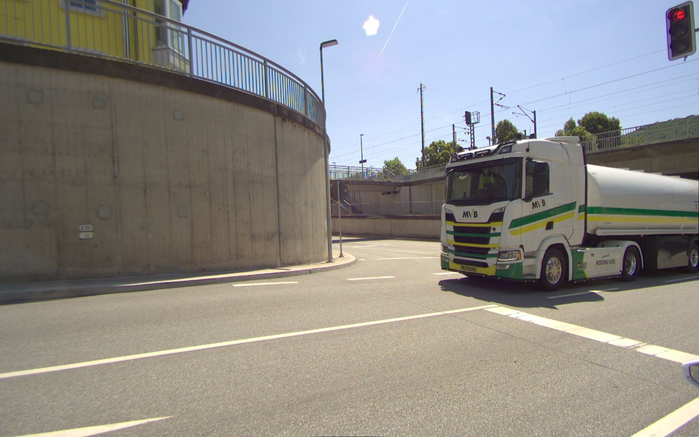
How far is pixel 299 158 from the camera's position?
12.5 meters

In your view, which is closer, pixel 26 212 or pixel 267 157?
pixel 26 212

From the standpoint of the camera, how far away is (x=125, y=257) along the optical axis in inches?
313

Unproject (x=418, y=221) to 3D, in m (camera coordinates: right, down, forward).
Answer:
(6.38, 0.06, 34.63)

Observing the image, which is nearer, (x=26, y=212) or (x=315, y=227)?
(x=26, y=212)

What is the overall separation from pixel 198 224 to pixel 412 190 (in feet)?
103

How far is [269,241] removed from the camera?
10.8m

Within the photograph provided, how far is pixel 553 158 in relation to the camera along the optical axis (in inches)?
332

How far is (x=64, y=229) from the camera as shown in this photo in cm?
735

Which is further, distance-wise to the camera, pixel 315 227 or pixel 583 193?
pixel 315 227

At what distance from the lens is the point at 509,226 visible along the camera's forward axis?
27.5ft

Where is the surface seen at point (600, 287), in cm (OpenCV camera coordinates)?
(618, 158, 891)

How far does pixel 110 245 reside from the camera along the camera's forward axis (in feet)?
25.4

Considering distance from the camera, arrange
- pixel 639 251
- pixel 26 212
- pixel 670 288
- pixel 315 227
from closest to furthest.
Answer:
pixel 26 212
pixel 670 288
pixel 639 251
pixel 315 227

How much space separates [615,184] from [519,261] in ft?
14.7

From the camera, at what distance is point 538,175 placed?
8.19 metres

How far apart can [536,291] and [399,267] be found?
522cm

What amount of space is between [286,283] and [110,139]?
492 centimetres

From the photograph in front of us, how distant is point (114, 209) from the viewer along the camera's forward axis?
7.79 metres

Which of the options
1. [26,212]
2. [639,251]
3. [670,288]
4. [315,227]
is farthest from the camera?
[315,227]

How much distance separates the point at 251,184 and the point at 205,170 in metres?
1.44

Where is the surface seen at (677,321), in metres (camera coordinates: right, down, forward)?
(5.36, 1.58, 5.91)

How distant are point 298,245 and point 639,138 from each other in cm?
2657
